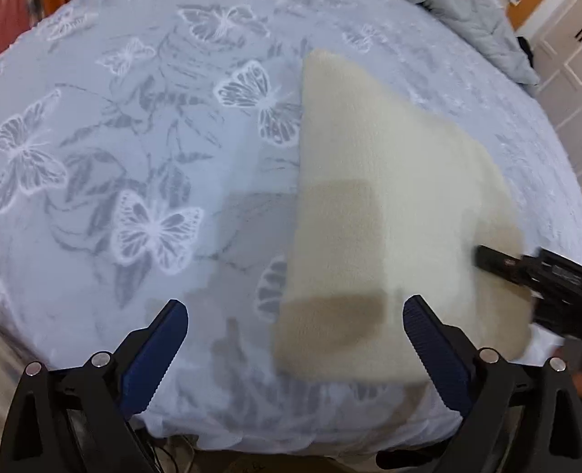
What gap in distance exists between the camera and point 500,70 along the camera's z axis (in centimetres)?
77.3

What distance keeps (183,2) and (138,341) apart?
0.451 m

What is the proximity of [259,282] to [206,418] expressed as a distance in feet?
0.344

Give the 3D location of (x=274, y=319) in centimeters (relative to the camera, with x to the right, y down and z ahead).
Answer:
(-1.1, 5.5, 18.0)

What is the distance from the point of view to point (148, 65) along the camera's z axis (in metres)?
0.223

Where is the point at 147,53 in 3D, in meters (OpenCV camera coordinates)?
(-0.159, -0.198, 0.229)

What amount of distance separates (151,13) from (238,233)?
13.81 inches

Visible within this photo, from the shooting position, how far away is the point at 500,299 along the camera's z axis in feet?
0.612

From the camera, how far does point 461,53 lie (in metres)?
0.609

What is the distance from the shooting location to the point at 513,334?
179 mm

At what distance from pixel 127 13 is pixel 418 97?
453 mm

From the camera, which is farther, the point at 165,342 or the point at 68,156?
the point at 68,156

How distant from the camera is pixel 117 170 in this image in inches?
7.07

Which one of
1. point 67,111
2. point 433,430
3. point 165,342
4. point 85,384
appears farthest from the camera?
point 433,430

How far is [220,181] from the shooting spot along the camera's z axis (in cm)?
20.4

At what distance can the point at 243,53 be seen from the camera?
0.269 metres

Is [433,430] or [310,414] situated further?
[433,430]

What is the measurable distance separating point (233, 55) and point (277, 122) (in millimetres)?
114

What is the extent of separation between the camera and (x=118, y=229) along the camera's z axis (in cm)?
16.7

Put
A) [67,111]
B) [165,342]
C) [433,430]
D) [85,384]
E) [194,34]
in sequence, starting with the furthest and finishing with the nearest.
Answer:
[194,34]
[433,430]
[67,111]
[165,342]
[85,384]

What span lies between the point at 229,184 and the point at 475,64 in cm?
89.9

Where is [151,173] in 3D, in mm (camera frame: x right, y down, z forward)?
(-105, -46, 188)

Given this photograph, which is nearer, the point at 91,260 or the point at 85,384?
the point at 85,384
